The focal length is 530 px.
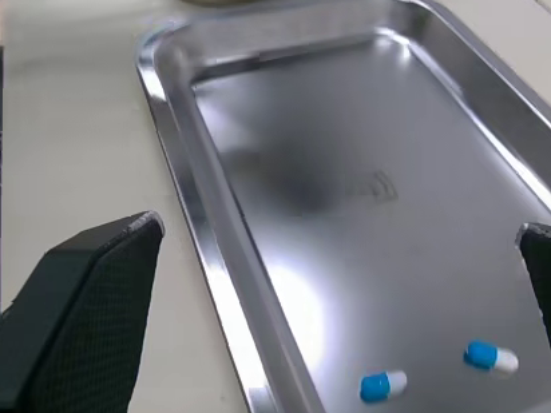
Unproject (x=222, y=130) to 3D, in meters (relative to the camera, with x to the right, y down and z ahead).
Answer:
(-0.030, -0.043, 0.300)

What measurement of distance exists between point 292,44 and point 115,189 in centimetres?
15.4

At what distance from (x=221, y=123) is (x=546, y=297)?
0.23m

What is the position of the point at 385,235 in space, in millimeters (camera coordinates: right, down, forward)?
(54, 15, 254)

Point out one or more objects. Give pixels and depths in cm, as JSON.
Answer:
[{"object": "tray", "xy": [175, 141], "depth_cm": 26.0}]

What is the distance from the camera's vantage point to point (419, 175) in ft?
0.91

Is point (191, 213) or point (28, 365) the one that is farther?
point (191, 213)

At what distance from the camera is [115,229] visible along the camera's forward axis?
8.8cm

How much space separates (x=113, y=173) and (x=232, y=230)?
0.255 ft

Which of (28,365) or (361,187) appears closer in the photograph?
(28,365)

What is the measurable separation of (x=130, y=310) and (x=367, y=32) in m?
0.32

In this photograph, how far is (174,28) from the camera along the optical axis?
1.044ft

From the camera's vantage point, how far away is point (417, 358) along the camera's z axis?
0.708 feet

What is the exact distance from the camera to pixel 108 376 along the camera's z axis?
75 millimetres

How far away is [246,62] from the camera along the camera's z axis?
339mm

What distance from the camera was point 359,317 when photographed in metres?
0.23

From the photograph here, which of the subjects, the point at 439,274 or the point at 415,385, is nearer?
the point at 415,385

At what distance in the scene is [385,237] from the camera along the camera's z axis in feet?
0.83
